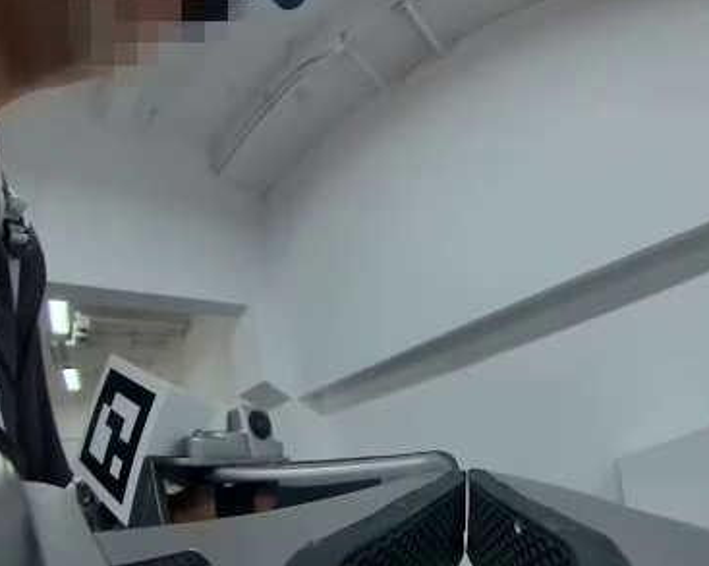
[request] Which is closer to the camera if you compare pixel column 368, row 167 and pixel column 323, row 493?
A: pixel column 323, row 493
B: pixel column 368, row 167
[reply] A: pixel column 323, row 493
[request] Nearer to camera: pixel column 188, row 257, or pixel column 402, row 221?
A: pixel column 188, row 257
B: pixel column 402, row 221
[reply] B: pixel column 402, row 221
[request] Camera-to-pixel column 400, row 298 range?
A: 82.0 in
B: 45.8 in
C: 146.9 in
[reply] B: 45.8 in
[request] Which is the closer of the two, pixel column 427, row 192 or pixel column 673, row 350?
A: pixel column 673, row 350
B: pixel column 427, row 192
[reply] A: pixel column 673, row 350
